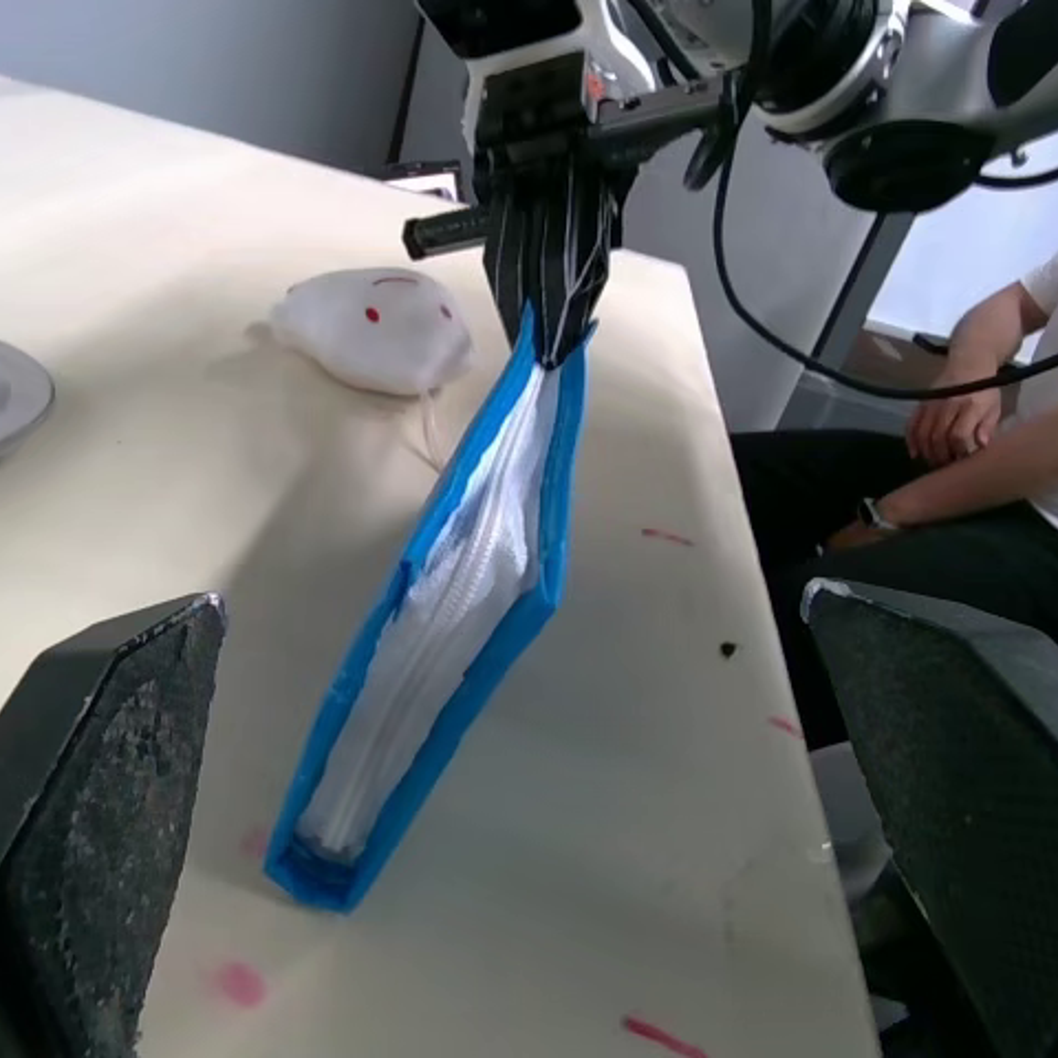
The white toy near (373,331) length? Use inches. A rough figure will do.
4
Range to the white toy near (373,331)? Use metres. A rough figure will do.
0.37
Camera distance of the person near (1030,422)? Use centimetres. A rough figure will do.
99
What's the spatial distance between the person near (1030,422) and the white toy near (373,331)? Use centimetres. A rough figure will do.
94
